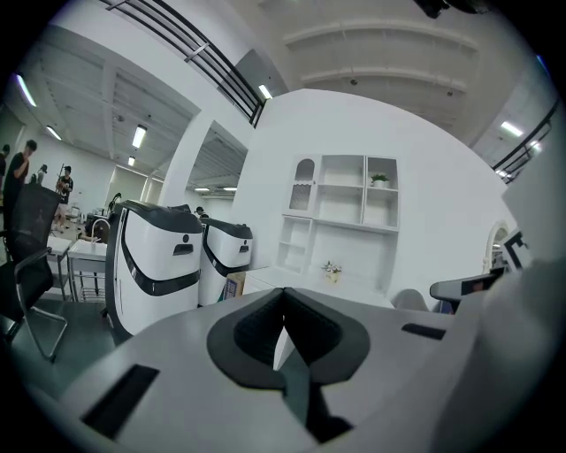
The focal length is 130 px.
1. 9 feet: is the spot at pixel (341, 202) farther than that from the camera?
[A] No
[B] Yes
A
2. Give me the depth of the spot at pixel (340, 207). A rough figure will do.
4 feet.
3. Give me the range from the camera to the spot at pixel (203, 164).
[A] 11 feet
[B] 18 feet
A
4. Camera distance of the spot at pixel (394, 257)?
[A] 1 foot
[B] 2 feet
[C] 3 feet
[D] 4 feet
C
